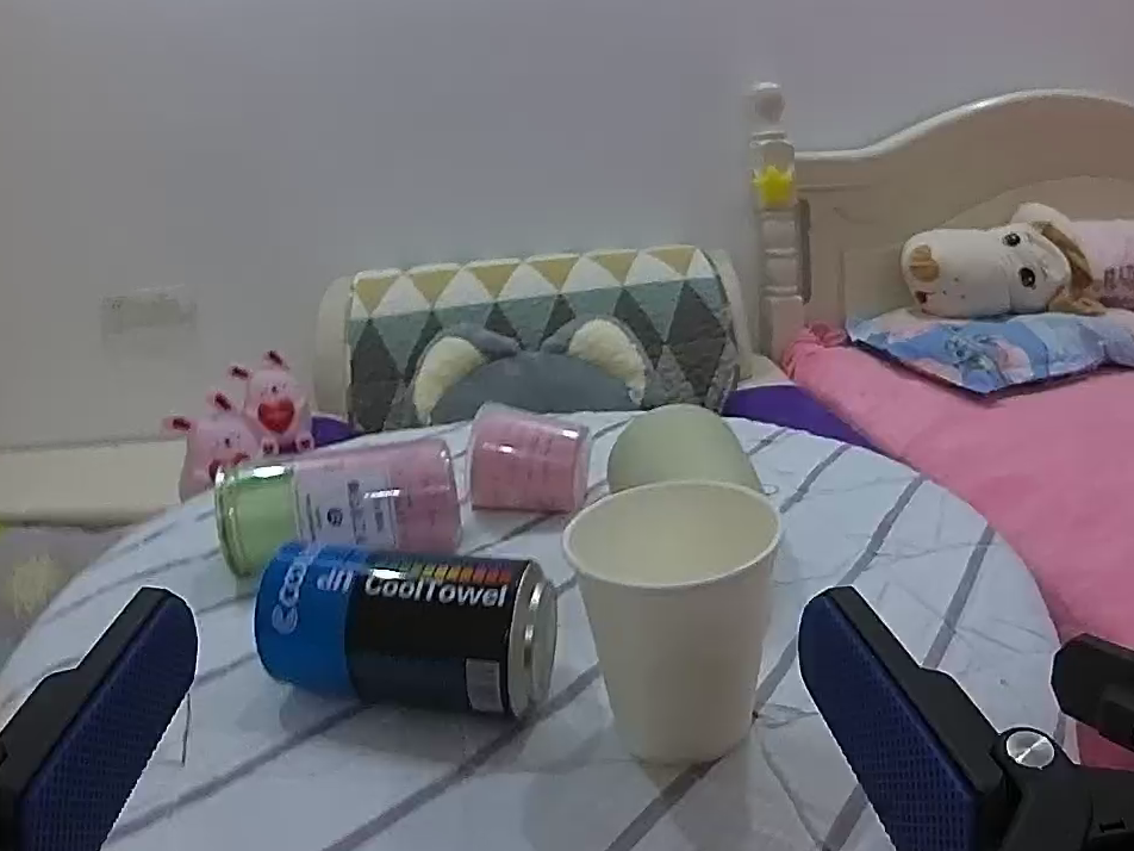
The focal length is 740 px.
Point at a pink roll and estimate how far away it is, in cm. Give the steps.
Pixel: (524, 460)
Edge pixels: (470, 455), (587, 461)
Size in the image = sqrt((587 - 470)^2 + (461 - 455)^2) = 117 px
Actual size ≈ 7.1 cm
Distance = focal length * actual size / size in the image = 740 * 7.1 / 117 = 44.9 cm
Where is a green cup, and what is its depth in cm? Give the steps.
Pixel: (664, 443)
Edge pixels: (614, 447), (742, 448)
Size in the image = sqrt((742 - 614)^2 + (448 - 447)^2) = 128 px
Actual size ≈ 6.8 cm
Distance = focal length * actual size / size in the image = 740 * 6.8 / 128 = 39.3 cm
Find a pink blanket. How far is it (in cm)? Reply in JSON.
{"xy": [1094, 503], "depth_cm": 59.3}
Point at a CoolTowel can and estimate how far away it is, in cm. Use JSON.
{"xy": [446, 632], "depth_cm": 25.3}
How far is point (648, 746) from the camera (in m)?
0.230
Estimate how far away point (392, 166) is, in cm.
135.5
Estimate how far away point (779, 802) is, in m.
0.200
